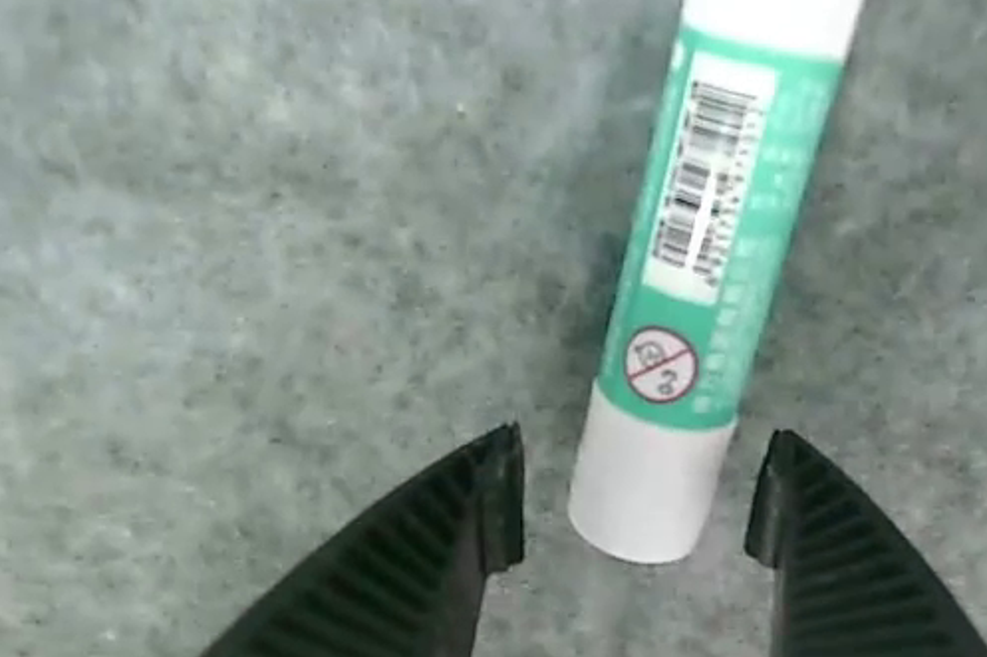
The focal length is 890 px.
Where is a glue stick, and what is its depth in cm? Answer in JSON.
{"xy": [721, 221], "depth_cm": 11.1}
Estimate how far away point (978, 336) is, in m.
0.14
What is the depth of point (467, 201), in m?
0.13
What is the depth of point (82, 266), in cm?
13.0
